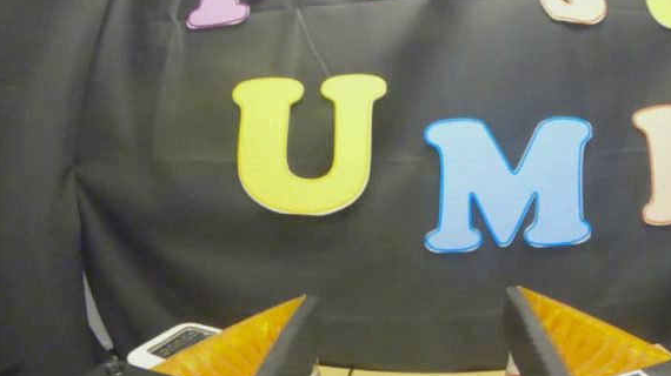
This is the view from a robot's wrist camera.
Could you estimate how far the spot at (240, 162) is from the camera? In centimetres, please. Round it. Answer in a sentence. In camera coordinates, the spot at (240, 162) has a depth of 82 cm.
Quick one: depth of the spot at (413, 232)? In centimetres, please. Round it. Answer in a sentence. In this image, the depth of the spot at (413, 232) is roughly 77 cm.
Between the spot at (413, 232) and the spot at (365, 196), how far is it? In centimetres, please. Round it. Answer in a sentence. The actual distance between the spot at (365, 196) and the spot at (413, 232) is close to 13 cm.
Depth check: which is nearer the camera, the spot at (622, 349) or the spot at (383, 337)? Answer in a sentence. Between the spot at (383, 337) and the spot at (622, 349), the nearer to the camera turns out to be the spot at (622, 349).
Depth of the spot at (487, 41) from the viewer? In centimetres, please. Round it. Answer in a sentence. From the look of it, the spot at (487, 41) is 71 cm from the camera.
